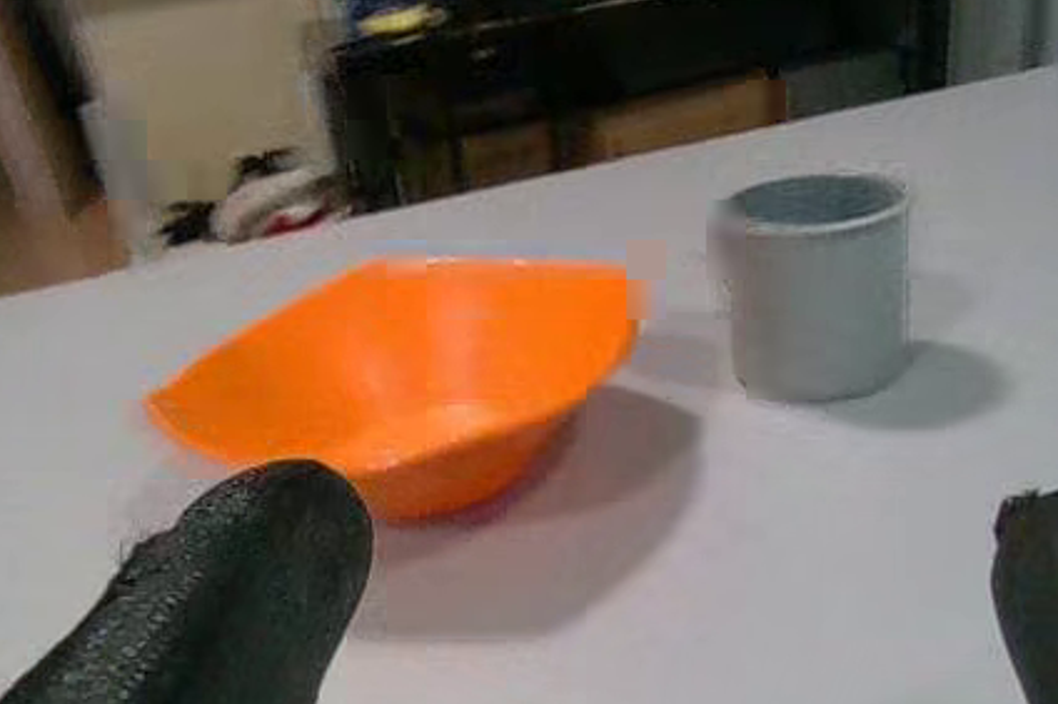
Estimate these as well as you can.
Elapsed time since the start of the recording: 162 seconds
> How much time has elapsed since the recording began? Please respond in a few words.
162 seconds
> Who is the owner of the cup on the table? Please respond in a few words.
The photo cannot show that.
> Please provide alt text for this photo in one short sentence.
A robotic gripper is positioned near an orange bowl and a grey cup on a pale table.
> Checking: how far is the orange bowl seen at x=400, y=365 from the grey cup seen at x=814, y=275?
The 3D distance between the orange bowl seen at x=400, y=365 and the grey cup seen at x=814, y=275 comes to 18.9 cm.
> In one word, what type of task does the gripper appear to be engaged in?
Manipulation
